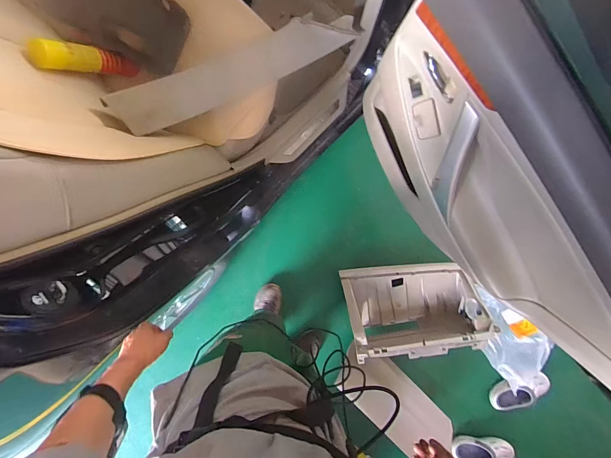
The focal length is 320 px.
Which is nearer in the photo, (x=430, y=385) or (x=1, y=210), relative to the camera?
(x=1, y=210)

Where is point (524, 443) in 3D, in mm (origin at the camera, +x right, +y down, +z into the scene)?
(999, 979, 1470)

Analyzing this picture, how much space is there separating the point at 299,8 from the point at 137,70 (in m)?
0.709

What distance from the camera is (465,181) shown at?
75.3 centimetres

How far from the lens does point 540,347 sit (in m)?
1.503

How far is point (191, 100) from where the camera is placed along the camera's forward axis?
0.818 meters

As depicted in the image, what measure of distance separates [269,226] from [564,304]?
1045 millimetres

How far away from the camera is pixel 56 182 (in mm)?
511

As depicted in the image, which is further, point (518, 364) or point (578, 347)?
point (518, 364)

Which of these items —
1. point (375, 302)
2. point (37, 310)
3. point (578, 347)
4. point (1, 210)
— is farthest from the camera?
point (375, 302)

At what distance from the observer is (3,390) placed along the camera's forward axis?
1.032m

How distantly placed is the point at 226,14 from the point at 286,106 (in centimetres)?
31.1

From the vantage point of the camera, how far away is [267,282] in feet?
4.727

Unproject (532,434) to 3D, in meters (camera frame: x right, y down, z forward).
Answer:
(1.023, 0.930, 1.454)

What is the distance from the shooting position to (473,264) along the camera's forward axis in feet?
2.521

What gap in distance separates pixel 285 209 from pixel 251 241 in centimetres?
20.5

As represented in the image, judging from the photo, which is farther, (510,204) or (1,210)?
(510,204)

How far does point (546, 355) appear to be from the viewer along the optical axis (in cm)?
149.2

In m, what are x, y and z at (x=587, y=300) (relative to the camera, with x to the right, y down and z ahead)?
(0.507, 0.128, 0.579)

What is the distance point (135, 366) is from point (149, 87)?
0.614 metres

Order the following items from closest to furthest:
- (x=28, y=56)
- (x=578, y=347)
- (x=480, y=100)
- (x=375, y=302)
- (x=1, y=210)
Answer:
(x=1, y=210) → (x=480, y=100) → (x=578, y=347) → (x=28, y=56) → (x=375, y=302)

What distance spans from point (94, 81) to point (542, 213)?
1146 mm

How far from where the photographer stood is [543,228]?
0.621 metres
